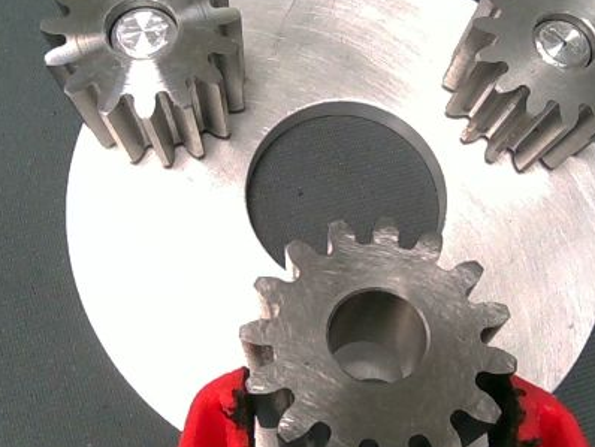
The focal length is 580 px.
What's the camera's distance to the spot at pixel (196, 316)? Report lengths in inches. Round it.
That's 6 inches.

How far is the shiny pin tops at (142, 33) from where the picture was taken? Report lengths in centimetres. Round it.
Maybe 14 centimetres.

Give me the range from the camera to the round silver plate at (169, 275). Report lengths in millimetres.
Maybe 149 millimetres.

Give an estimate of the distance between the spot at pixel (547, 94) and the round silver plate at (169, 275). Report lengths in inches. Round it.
It comes to 4 inches.

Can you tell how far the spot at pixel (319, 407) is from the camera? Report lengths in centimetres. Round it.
Around 8 centimetres.

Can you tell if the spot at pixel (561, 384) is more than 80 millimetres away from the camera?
yes

